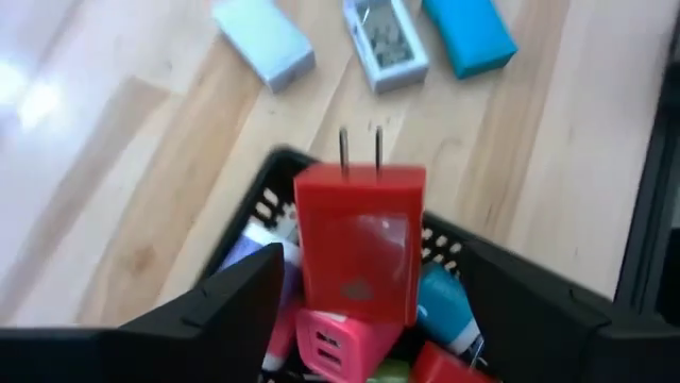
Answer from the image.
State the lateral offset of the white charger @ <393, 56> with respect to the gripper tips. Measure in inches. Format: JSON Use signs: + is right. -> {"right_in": 0.8}
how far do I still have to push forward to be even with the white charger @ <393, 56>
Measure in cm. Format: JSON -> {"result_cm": 12.5}
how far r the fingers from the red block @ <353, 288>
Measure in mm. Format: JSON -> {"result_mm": 14}
